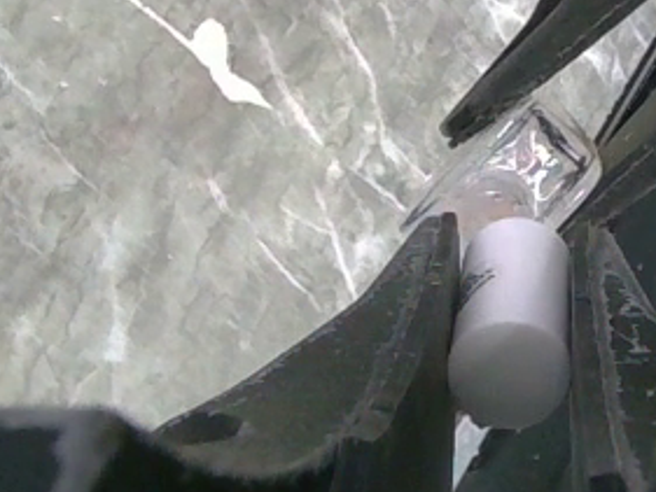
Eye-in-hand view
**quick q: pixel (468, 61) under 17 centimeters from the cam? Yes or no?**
no

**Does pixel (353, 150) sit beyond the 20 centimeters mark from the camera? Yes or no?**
yes

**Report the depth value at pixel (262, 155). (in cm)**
roughly 33.0 centimeters

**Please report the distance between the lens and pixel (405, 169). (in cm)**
roughly 34.4 centimeters

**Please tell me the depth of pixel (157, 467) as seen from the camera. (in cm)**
roughly 4.3 centimeters

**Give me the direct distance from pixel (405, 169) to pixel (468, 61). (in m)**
roughly 0.047 meters

